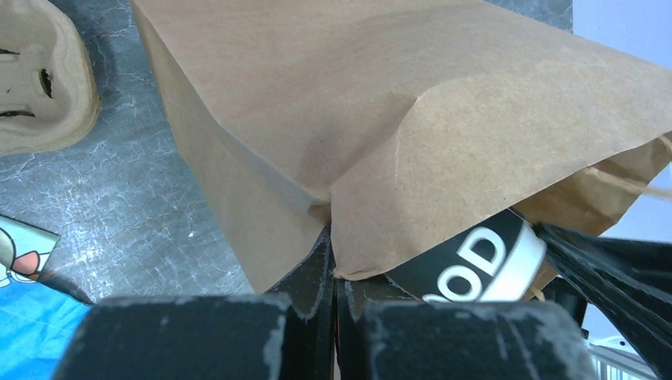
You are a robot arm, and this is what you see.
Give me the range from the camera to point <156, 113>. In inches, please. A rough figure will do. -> Depth: 13 inches.
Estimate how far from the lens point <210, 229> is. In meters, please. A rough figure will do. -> 0.36 meters or so.
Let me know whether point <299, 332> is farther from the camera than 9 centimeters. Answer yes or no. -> no
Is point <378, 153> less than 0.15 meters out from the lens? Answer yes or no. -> yes
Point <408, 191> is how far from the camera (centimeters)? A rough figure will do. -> About 10 centimeters from the camera.
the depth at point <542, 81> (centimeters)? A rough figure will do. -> Close to 14 centimeters.
